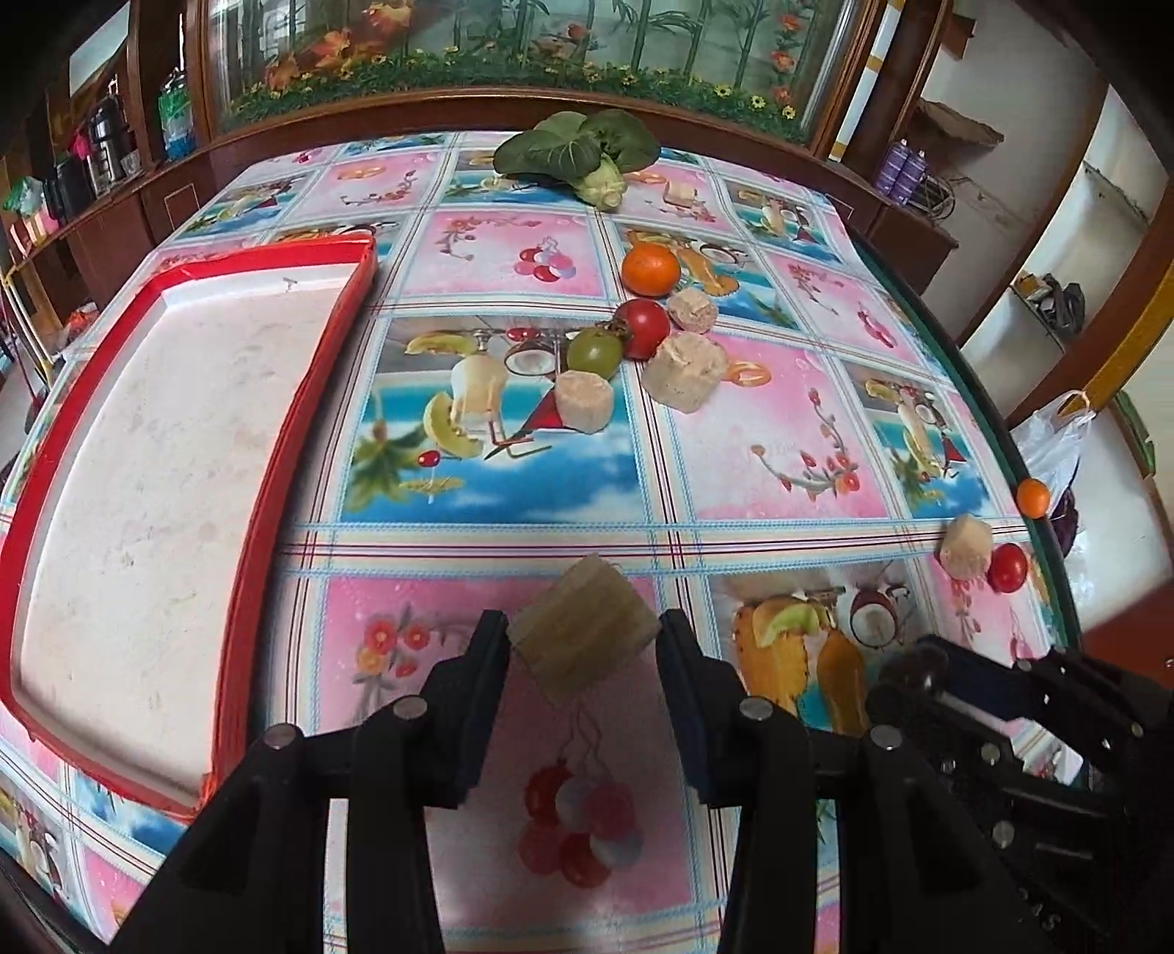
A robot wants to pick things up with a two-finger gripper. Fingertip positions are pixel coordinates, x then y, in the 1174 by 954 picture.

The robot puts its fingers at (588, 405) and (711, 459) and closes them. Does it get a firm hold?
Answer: No

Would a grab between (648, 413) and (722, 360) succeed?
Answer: Yes

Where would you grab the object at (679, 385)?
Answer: [[625, 356], [732, 405]]

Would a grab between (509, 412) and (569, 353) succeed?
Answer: No

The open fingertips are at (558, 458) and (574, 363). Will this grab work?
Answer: Yes

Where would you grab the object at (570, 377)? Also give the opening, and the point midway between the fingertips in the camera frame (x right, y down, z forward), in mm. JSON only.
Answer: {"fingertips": [[528, 397], [632, 421]], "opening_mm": 48, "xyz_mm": [0, -42, 195]}

